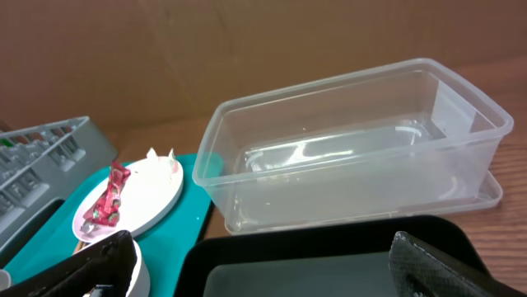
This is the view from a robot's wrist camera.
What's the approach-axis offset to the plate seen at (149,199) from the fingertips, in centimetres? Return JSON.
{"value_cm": 29.2}

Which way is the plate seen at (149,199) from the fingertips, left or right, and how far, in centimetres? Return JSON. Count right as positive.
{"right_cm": -18.7}

